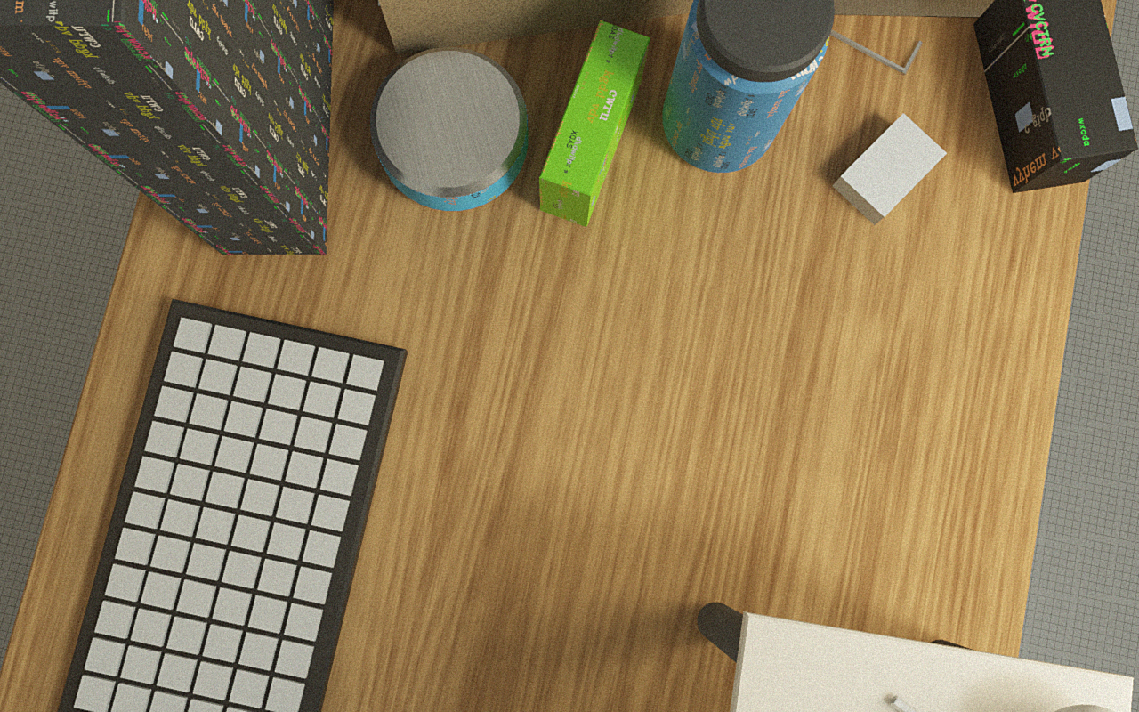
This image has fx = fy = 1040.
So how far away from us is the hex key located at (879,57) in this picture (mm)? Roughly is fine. 601
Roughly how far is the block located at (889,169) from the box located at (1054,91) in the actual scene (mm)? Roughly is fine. 90
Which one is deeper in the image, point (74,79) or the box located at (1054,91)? box located at (1054,91)
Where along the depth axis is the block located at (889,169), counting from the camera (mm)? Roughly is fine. 576
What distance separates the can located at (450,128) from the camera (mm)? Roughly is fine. 557
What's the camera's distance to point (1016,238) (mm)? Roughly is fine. 590
